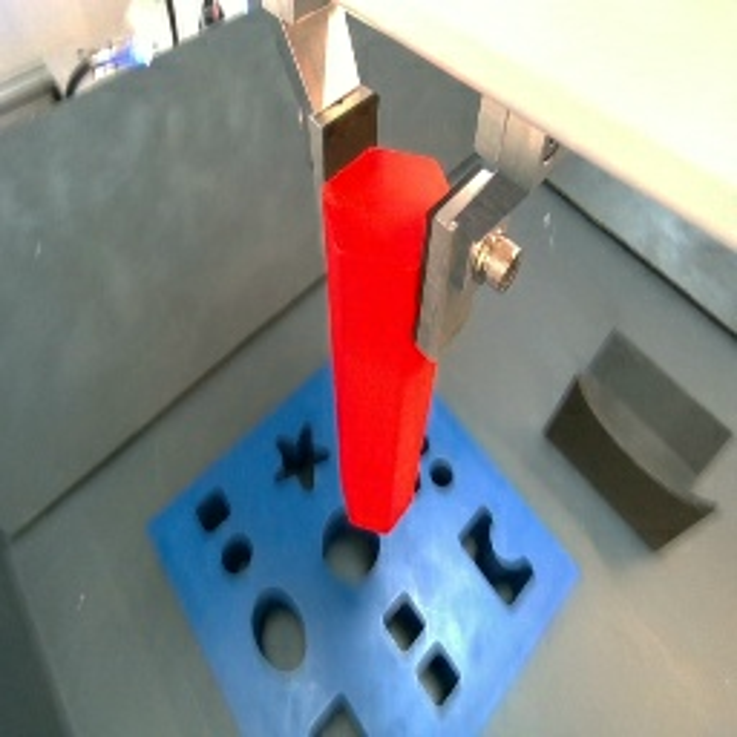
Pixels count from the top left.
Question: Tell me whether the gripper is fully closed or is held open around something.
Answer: Held open around an object

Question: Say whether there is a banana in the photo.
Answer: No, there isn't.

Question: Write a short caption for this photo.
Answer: A gripper holds a red prism above a blue board with holes of various shapes.

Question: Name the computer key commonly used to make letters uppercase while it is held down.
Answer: The Shift key

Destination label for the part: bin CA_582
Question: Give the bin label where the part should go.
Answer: The part should go to bin CA_582.

Question: How far is the blue block at 231,577 from me, looking through this camera?
Answer: around 32.3 cm

Question: How far from the blue block at 231,577 is the surface at 323,177?
Answer: around 25.2 cm

